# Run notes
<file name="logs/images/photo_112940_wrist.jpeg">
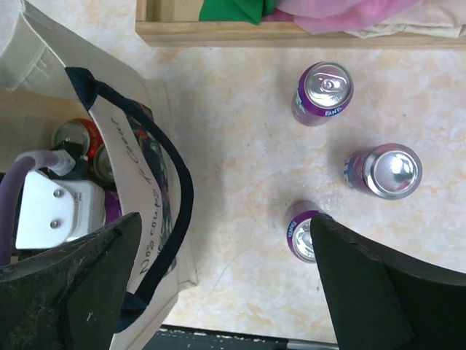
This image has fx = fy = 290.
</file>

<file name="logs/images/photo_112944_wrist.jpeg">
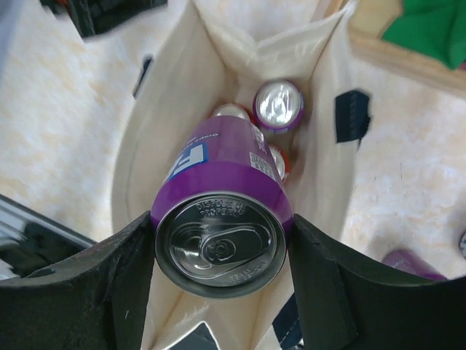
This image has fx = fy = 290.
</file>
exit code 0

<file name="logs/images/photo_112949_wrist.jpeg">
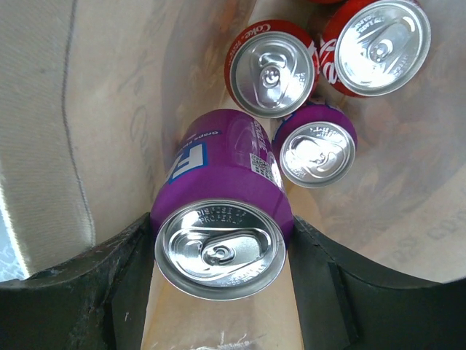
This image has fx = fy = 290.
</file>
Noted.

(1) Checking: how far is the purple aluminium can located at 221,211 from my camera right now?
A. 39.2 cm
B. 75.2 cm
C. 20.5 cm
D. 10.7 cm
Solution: D. 10.7 cm
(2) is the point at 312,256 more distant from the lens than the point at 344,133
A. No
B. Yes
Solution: A. No
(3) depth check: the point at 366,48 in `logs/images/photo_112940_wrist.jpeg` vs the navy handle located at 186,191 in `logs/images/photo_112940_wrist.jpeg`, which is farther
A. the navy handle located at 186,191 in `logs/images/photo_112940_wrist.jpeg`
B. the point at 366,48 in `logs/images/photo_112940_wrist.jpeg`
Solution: B. the point at 366,48 in `logs/images/photo_112940_wrist.jpeg`
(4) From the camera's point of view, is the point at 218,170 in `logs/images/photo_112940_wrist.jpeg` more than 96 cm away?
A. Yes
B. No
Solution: B. No
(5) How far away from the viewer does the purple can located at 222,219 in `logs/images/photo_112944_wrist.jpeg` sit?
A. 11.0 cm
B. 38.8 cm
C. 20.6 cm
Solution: A. 11.0 cm
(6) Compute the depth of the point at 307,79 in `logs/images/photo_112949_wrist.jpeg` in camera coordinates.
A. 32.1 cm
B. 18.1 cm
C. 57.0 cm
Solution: B. 18.1 cm
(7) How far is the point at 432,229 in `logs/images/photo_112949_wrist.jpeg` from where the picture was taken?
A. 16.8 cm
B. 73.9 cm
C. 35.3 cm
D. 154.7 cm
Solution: A. 16.8 cm
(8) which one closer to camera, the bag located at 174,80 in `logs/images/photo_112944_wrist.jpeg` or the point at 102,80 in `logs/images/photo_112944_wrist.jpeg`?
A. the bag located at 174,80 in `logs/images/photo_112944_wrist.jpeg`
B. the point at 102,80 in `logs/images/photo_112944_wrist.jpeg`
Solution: A. the bag located at 174,80 in `logs/images/photo_112944_wrist.jpeg`
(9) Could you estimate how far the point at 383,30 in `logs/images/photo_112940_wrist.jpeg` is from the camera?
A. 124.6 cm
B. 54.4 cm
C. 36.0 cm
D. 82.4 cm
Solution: C. 36.0 cm
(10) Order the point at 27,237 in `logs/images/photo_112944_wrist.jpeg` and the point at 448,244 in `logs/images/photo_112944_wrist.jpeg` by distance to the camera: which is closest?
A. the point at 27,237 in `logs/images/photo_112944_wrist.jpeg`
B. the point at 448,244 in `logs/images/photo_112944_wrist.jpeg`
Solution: B. the point at 448,244 in `logs/images/photo_112944_wrist.jpeg`
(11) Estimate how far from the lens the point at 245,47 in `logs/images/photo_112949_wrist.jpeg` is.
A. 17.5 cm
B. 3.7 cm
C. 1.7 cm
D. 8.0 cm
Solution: A. 17.5 cm
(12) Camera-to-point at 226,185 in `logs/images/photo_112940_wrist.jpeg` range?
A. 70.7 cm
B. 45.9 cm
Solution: B. 45.9 cm
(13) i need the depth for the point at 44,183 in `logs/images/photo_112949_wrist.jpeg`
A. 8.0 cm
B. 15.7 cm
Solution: A. 8.0 cm
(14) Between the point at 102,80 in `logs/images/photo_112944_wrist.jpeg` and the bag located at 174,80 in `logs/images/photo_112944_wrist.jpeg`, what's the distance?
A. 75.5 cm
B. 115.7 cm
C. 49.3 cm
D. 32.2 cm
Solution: D. 32.2 cm
